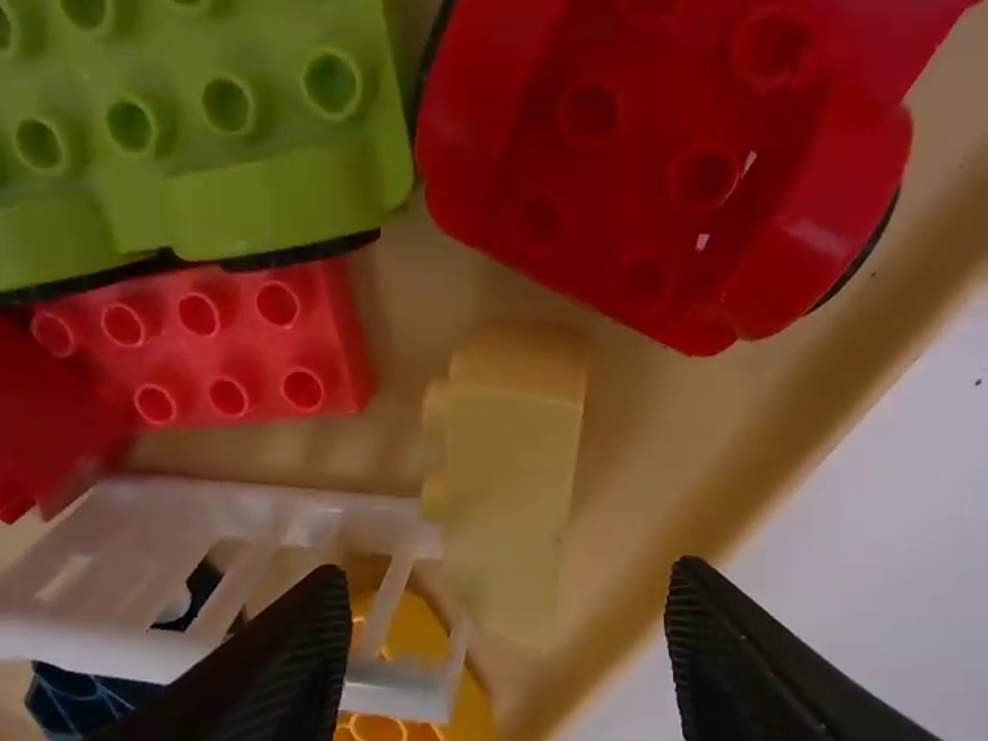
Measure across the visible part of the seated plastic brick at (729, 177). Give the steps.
Real span ≈ 6.0 cm
Opposite edges: (423, 177), (900, 177)
Span in pixels = 900 - 423 = 477 px
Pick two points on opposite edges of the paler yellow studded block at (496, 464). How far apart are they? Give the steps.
Real span ≈ 5.4 cm
Opposite edges: (477, 623), (514, 323)
Span in pixels = √((514 - 477)² + (623 - 323)²) = 302 px
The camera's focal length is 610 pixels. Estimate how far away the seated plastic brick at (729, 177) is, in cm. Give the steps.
Distance from the camera = focal length × real span / span in pixels = 610 × 6.0 / 477 = 7.7 cm
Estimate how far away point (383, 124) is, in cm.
8.5
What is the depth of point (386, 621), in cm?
11.5
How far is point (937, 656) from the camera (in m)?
0.129
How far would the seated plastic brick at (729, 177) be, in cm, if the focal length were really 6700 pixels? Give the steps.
Distance from the camera = focal length × real span / span in pixels = 6700 × 6.0 / 477 = 84.3 cm
